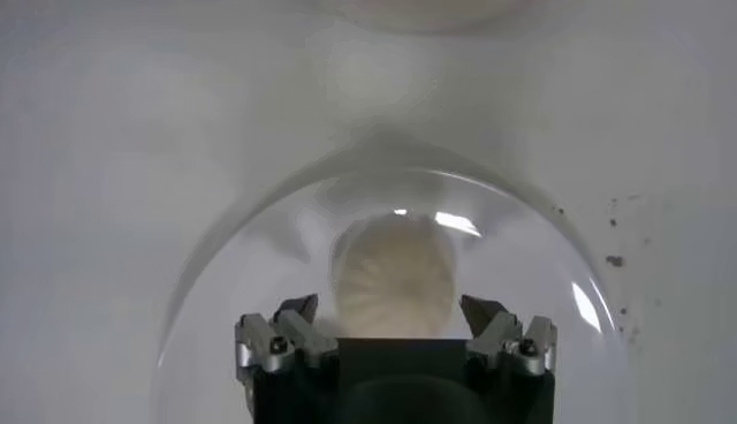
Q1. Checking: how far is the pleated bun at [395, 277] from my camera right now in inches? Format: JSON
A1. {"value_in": 10.6}

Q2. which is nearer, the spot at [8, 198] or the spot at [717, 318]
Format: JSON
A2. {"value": "spot at [8, 198]"}

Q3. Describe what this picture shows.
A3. A robot gripper is positioned over a shiny white plate holding a pale, pleated bun-like item, with dark specks on the white surface to the right.

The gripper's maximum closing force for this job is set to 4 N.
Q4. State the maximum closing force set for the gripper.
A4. 4 N

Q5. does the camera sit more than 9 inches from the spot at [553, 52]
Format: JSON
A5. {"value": true}

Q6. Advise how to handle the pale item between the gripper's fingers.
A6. Grip it gently to avoid squashing it.

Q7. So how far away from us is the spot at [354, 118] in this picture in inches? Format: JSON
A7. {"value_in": 10.7}

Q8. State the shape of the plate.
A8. Round

